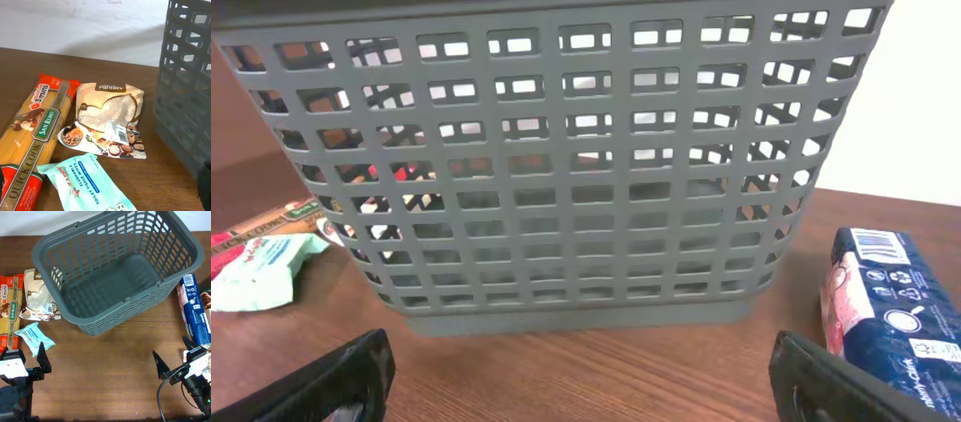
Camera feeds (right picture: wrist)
The blue packet located at 890,306 lies roughly 246 mm from the fingertips.
